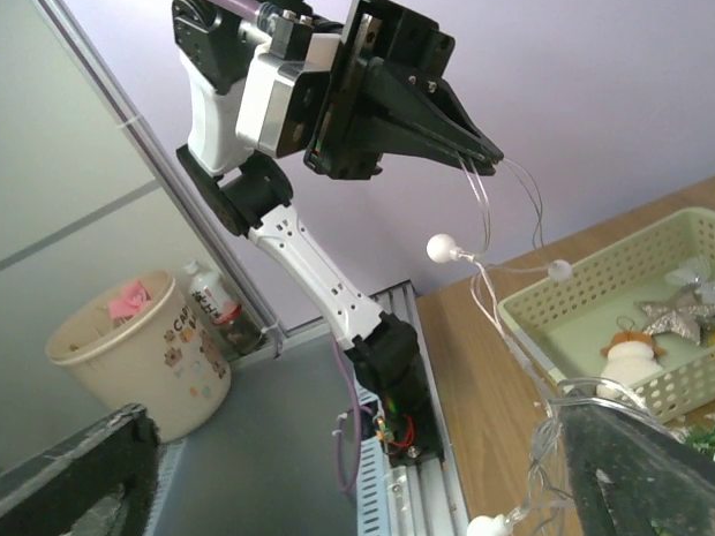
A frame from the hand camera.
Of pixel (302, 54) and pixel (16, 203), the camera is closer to pixel (302, 54).
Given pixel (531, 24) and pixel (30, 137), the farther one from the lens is pixel (30, 137).
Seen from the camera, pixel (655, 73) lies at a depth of seventy-two centimetres.
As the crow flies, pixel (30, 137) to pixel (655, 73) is one hundred seven centimetres.
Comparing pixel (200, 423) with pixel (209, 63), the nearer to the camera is pixel (209, 63).
